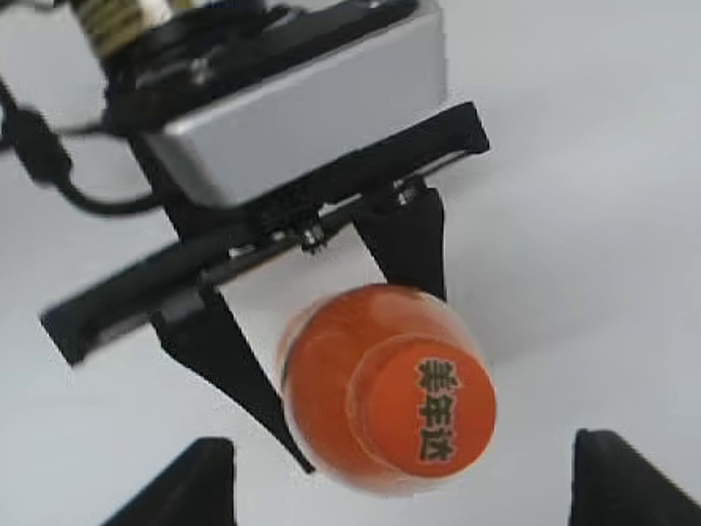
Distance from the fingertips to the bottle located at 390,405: 1.8 in.
